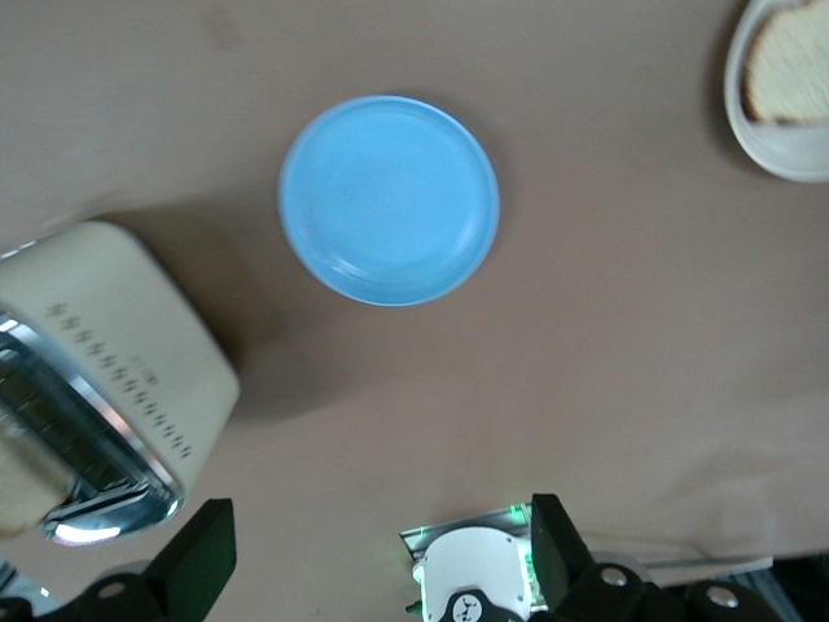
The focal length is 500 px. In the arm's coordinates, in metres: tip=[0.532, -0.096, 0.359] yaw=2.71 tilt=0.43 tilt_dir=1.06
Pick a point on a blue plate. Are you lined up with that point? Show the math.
Blue plate: at (390, 188)
Where the gripper would land: (418, 197)
Gap right in the image ≈ -0.026 m
Gap up in the image ≈ 0.009 m
Image right, in the arm's axes = (cos(yaw), sin(yaw)) = (cos(2.71), sin(2.71)) = (-0.908, 0.418)
Image up, in the arm's axes = (-sin(yaw), cos(yaw)) = (-0.418, -0.908)
Move = gap right × image right + gap up × image up = -0.026 × (-0.908, 0.418) + 0.009 × (-0.418, -0.908) = (0.020, -0.019) m
Goal = tip + move = (0.532, -0.096) + (0.020, -0.019) = (0.552, -0.115) m
Distance to move = √(0.020² + (-0.019)²) = 0.028 m
Lined up (within 0.02 m)? 0.028 ≥ 0.02, so no
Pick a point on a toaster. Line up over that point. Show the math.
Toaster: at (119, 382)
Where the gripper would land: (418, 197)
Gap right in the image ≈ -0.238 m
Gap up in the image ≈ -0.104 m
Image right, in the arm's axes = (cos(yaw), sin(yaw)) = (cos(2.71), sin(2.71)) = (-0.908, 0.418)
Image up, in the arm's axes = (-sin(yaw), cos(yaw)) = (-0.418, -0.908)
Move = gap right × image right + gap up × image up = -0.238 × (-0.908, 0.418) + (-0.104) × (-0.418, -0.908) = (0.260, -0.005) m
Goal = tip + move = (0.532, -0.096) + (0.260, -0.005) = (0.792, -0.101) m
Distance to move = √(0.260² + (-0.005)²) = 0.260 m
Lined up before moving (within 0.02 m)? 0.260 ≥ 0.02, so no
